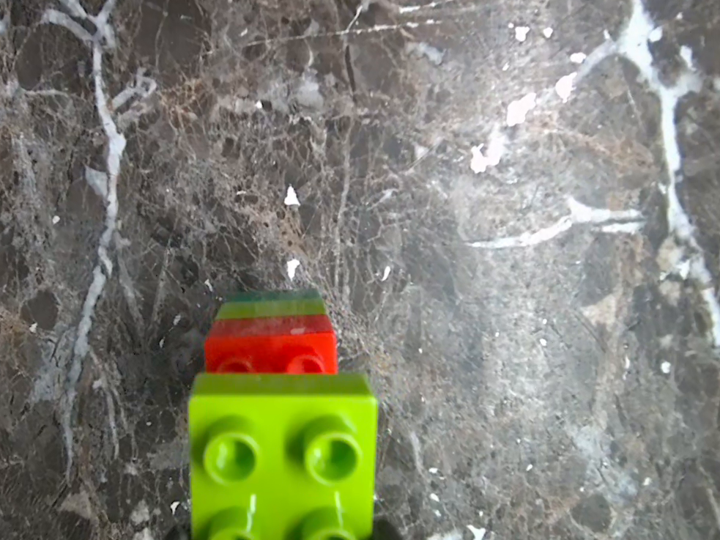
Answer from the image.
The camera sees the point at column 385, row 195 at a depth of 0.214 meters.
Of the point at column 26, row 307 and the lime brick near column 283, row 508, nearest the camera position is the lime brick near column 283, row 508.
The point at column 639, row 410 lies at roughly 0.241 meters from the camera.
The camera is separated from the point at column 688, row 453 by 0.246 meters.
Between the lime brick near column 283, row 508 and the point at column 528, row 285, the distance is 0.171 meters.
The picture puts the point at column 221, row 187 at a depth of 0.203 meters.
